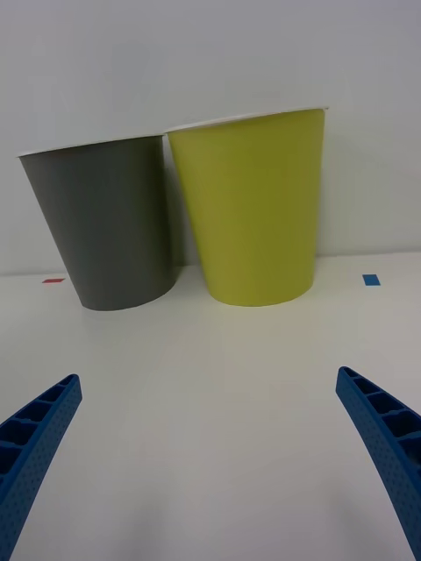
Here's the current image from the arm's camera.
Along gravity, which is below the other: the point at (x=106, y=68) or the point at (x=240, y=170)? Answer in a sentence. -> It's the point at (x=240, y=170).
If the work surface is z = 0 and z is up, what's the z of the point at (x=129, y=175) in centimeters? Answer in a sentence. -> Its height is 18.5 centimeters.
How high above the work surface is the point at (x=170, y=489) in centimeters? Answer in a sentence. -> It's 0.0 centimeters up.
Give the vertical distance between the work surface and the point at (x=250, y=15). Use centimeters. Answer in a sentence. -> Its height is 36.0 centimeters.
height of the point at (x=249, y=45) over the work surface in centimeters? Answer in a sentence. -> It's 32.7 centimeters up.
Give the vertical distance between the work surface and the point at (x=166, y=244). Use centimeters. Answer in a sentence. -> It's 7.1 centimeters up.
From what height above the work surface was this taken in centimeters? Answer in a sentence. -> The camera is at 21.3 centimeters.
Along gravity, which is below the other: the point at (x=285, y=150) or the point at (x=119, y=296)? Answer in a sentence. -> The point at (x=119, y=296) is lower.
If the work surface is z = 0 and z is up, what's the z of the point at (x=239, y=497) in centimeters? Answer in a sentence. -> It's 0.0 centimeters up.
